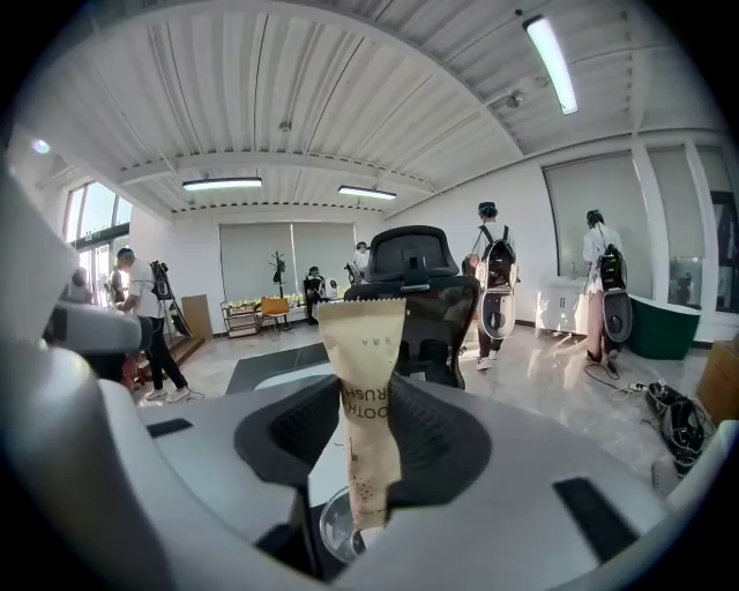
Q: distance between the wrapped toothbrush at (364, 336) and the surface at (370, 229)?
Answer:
about 16.1 feet
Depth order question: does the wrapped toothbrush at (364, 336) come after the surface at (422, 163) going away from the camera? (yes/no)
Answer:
no
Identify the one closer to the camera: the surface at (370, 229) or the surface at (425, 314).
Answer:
the surface at (425, 314)
